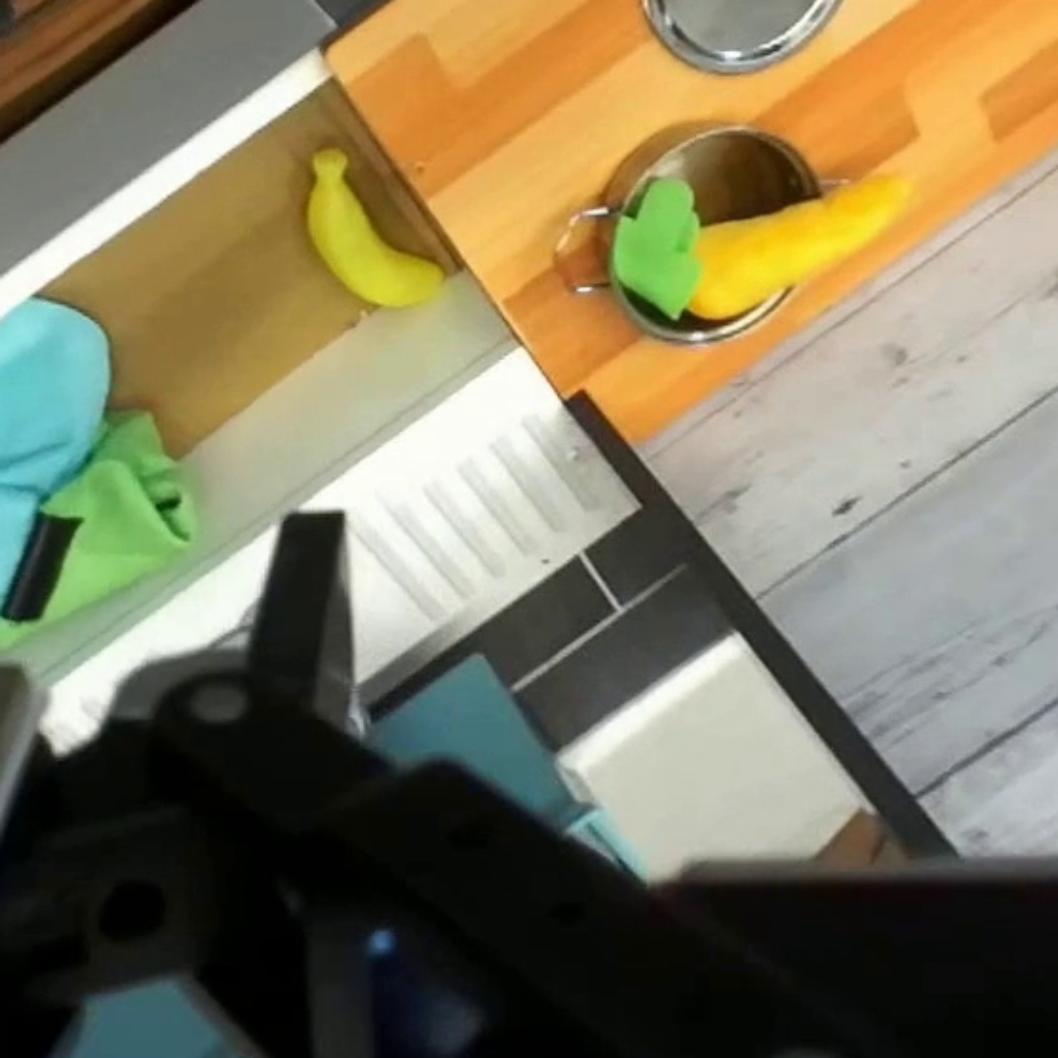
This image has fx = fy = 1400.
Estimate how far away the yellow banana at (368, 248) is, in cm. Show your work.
Real span: about 8.2 cm
Edges: (311, 181), (417, 305)
Span in the image = sqrt((417 - 311)^2 + (305 - 181)^2) = 163 px
Distance from the camera = focal length * real span / span in the image = 1400 * 8.2 / 163 = 70.4 cm
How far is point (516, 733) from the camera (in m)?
0.662
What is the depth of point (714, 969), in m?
0.076
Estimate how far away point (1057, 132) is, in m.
0.675
